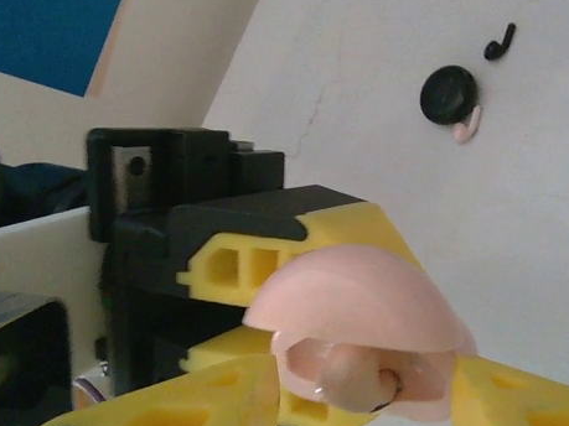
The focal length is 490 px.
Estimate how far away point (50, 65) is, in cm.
58.0
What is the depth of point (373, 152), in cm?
45.4
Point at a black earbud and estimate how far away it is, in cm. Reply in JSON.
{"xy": [494, 51], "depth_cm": 37.8}
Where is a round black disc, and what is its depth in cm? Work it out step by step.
Position in the image: (450, 88)
Edge pixels: (448, 66), (448, 124)
Size in pixels = 124 - 66 = 58 px
Real size ≈ 4.8 cm
Depth = focal length × real size / size in pixels = 490 × 4.8 / 58 = 40.6 cm
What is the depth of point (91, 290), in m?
0.15
